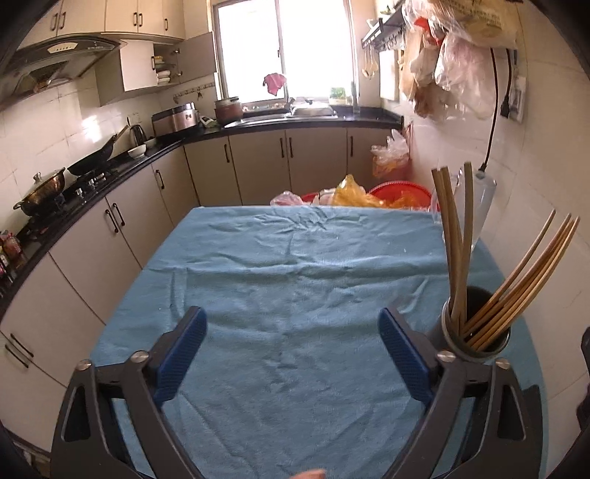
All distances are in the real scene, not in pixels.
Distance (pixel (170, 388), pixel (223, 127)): 1.613 m.
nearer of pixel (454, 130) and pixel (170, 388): Pixel (170, 388).
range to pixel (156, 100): 1.501 m.
